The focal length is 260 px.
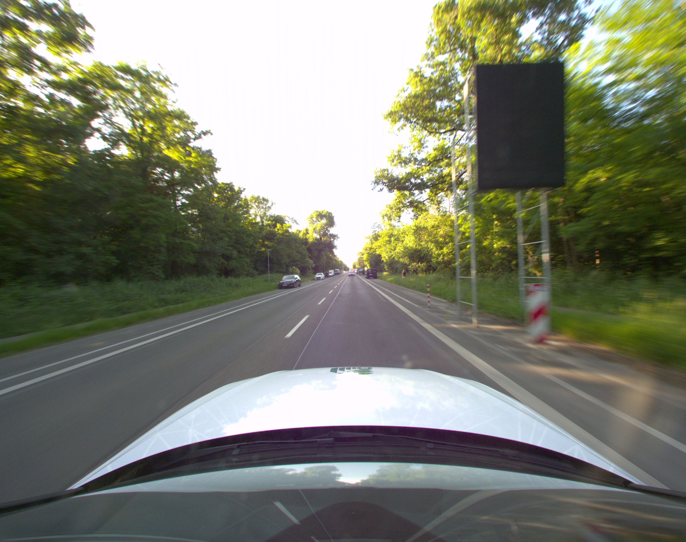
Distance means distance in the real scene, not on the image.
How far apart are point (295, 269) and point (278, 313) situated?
5061 centimetres

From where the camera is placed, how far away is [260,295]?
66.6 feet

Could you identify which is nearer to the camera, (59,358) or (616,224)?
(59,358)

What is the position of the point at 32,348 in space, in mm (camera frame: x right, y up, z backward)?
(-8048, -1992, -6563)

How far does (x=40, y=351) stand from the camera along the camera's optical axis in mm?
6283

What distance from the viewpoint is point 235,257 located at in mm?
34084

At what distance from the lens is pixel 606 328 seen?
5044 mm

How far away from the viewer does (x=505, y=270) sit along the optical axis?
19.8 meters

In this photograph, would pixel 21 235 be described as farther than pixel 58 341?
Yes

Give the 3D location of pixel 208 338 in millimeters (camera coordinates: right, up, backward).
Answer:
(-3474, -1695, -6397)

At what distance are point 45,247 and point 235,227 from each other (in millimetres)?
20127

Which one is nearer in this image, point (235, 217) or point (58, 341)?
point (58, 341)

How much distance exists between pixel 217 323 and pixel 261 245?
160 feet

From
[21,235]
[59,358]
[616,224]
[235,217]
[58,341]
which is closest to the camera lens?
[59,358]

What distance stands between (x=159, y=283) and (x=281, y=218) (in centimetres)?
4587

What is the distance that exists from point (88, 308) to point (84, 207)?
9.03 meters

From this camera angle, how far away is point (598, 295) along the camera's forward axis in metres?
9.52

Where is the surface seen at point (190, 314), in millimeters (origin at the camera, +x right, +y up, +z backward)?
(-7061, -1991, -11543)

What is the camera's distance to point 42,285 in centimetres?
1371

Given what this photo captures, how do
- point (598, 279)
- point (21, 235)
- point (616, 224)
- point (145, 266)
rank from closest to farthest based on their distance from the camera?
point (616, 224), point (598, 279), point (21, 235), point (145, 266)

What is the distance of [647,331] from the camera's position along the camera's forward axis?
4.41 metres

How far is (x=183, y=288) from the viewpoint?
66.0 feet

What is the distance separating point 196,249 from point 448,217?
25.6 meters
